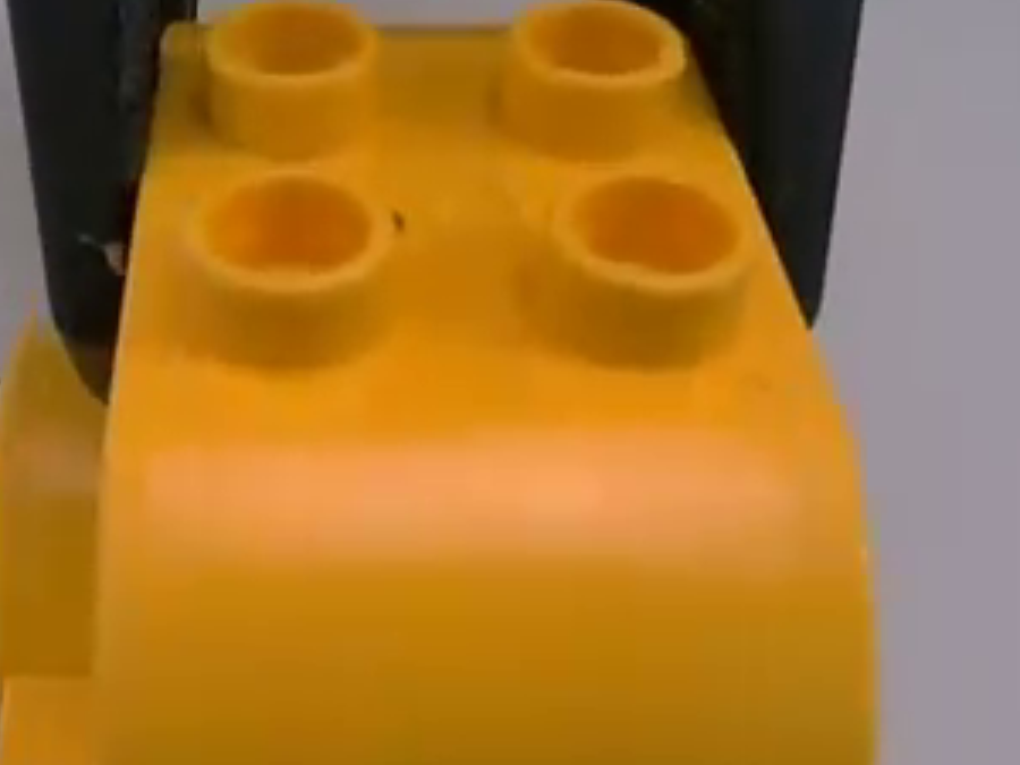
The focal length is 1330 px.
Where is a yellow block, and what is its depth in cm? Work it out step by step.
Pixel: (487, 678)
Opposite edges: (104, 492), (856, 484)
Span in pixels = sqrt((856 - 104)**2 + (492 - 484)**2) = 752 px
Actual span ~ 3.2 cm
Distance from the camera = focal length * actual span / span in pixels = 1330 * 3.2 / 752 = 5.7 cm
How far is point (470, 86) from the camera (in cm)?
8.0
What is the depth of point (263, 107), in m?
0.072
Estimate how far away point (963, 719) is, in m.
0.124
